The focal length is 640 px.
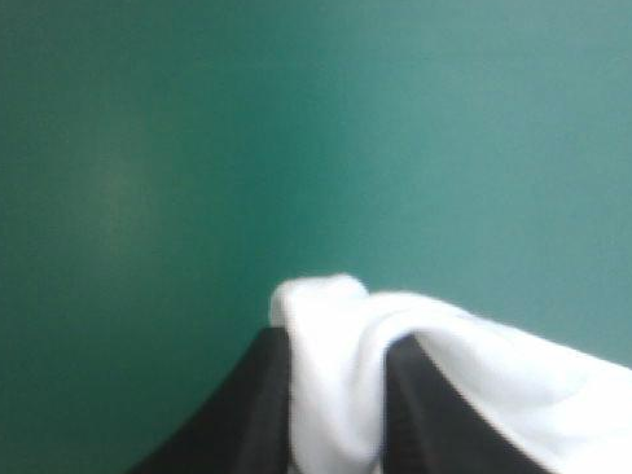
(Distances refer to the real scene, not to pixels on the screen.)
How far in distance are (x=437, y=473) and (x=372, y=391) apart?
0.131 feet

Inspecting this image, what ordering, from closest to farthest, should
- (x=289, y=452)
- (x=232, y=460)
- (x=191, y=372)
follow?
(x=232, y=460) < (x=289, y=452) < (x=191, y=372)

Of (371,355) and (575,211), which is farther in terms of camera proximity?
(575,211)

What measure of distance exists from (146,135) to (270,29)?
0.233 feet

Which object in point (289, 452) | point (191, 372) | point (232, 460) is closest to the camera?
point (232, 460)

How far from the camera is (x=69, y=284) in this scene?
0.797ft

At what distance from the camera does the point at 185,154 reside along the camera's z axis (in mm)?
258

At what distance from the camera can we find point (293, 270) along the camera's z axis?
237 mm

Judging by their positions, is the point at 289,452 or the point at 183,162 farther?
the point at 183,162

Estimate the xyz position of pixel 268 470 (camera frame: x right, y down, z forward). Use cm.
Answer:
(-0.6, 3.1, 8.7)

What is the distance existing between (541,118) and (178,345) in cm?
16.3

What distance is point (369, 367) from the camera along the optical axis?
11.4 cm

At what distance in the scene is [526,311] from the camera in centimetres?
22.4

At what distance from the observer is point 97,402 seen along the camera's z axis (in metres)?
0.227

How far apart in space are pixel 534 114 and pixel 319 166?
0.088 meters

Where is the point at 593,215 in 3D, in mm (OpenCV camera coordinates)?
(102, -8, 234)

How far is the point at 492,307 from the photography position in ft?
0.741

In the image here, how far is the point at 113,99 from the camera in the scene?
271mm

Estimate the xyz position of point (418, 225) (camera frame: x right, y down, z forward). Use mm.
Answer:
(39, -4, 239)

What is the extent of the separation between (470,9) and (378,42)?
1.67 inches

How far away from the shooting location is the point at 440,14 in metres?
0.271

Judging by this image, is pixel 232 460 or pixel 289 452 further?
pixel 289 452

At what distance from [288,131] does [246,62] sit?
1.54 inches
